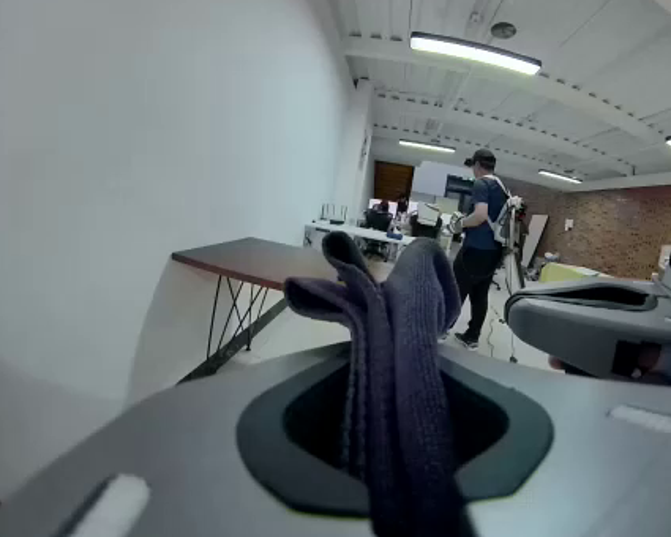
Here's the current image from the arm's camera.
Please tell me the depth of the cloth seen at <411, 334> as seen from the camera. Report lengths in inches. 3.2
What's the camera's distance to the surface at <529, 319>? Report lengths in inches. 4.0
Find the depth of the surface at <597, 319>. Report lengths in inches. 2.7
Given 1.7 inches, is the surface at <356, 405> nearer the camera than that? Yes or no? No
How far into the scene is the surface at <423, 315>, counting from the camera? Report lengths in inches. 3.4
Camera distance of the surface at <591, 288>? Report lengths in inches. 3.3
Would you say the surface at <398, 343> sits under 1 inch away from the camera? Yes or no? No
